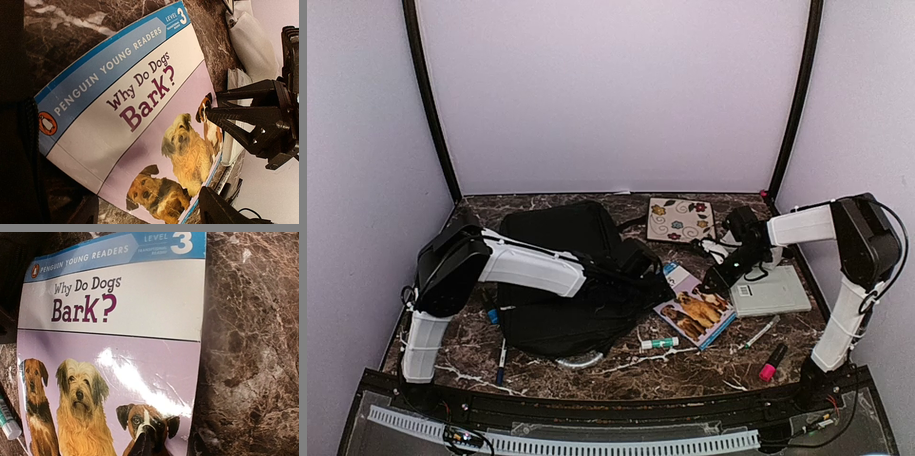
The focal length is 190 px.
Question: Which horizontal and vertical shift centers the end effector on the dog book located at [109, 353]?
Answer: Left by 0.034 m and up by 0.041 m

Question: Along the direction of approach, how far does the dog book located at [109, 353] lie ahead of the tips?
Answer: About 0.027 m

